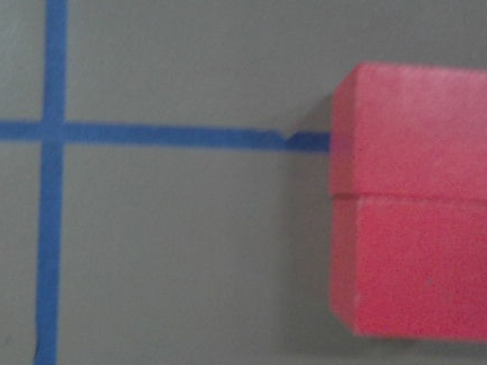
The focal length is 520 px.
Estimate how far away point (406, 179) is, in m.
0.18
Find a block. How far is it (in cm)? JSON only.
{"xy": [415, 129], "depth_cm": 18.4}
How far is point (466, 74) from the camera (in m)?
0.18
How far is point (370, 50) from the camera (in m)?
0.24
